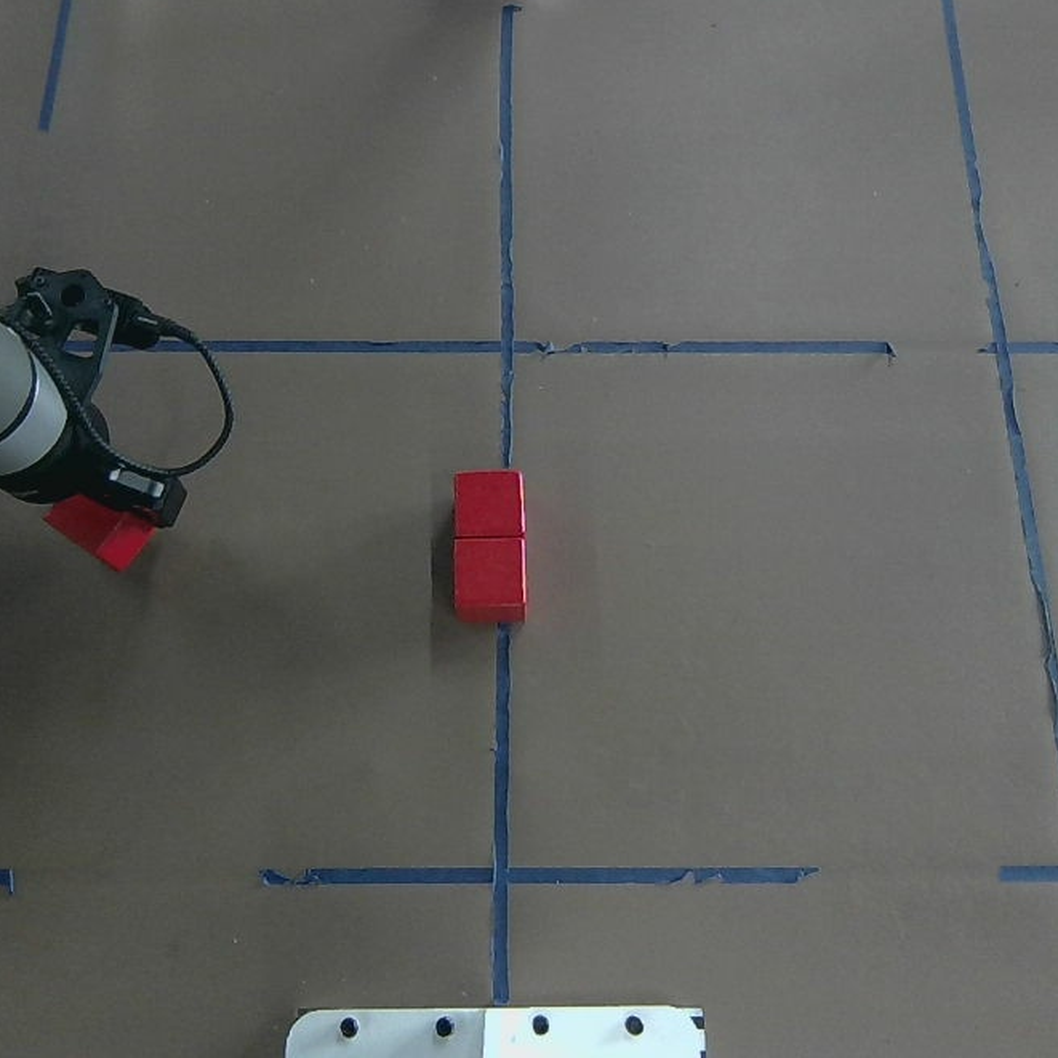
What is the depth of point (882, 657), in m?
0.815
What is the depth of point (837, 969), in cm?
73.7
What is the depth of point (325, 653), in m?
0.810
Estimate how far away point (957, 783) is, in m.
0.782
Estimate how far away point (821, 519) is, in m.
0.850
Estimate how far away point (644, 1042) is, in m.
0.706
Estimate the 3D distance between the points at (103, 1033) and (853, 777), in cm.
52.5
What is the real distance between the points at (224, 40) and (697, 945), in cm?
84.4
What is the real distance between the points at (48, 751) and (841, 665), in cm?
56.5
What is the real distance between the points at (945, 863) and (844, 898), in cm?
7.4
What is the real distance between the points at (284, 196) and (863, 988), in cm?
74.4
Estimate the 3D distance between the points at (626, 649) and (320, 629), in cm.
22.3
